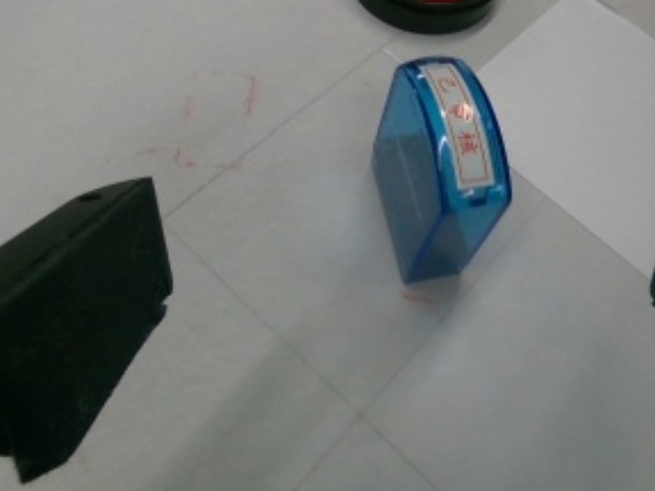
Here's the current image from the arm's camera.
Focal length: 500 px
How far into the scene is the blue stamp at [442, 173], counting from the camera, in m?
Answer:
About 0.119 m
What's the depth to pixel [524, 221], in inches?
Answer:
About 6.9 in
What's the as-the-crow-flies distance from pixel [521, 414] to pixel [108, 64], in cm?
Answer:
About 19.6 cm
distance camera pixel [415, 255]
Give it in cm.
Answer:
About 14.7 cm
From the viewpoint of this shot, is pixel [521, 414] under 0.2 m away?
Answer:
Yes
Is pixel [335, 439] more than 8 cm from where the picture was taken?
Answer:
Yes
